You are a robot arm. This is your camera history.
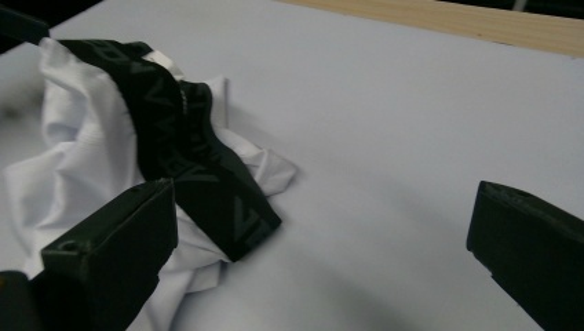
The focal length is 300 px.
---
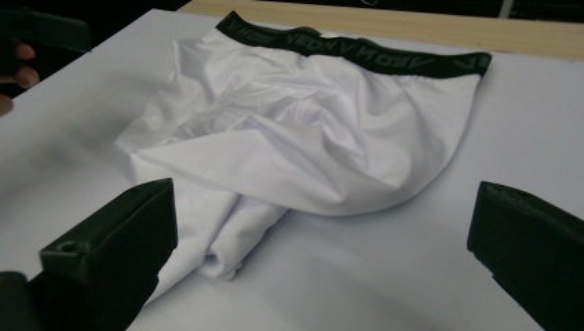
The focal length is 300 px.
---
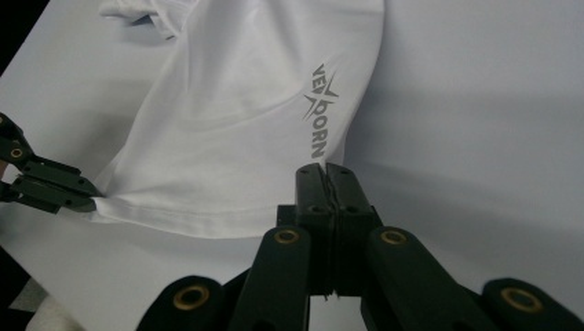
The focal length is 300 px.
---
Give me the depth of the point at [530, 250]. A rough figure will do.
4 in
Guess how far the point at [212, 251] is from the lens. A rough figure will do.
7 in
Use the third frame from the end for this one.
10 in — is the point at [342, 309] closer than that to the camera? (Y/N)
Y
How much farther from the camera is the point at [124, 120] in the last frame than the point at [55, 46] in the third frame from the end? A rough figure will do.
5 in
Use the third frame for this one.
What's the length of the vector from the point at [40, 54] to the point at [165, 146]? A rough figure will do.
16 in
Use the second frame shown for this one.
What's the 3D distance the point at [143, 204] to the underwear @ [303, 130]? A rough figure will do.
5 in
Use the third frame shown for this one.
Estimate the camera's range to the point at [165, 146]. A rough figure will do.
8 in
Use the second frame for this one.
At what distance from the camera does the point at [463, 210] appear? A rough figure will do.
7 in
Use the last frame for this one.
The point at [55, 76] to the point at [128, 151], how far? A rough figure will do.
11 in
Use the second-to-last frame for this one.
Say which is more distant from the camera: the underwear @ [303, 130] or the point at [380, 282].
the underwear @ [303, 130]
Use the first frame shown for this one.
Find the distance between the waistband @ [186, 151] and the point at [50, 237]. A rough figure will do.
3 in
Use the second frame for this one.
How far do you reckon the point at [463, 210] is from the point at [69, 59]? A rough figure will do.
23 in
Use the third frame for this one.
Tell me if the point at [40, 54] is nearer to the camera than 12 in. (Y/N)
N
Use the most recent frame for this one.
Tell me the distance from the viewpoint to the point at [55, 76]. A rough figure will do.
15 in
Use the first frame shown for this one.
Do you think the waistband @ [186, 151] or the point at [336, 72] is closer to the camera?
the waistband @ [186, 151]
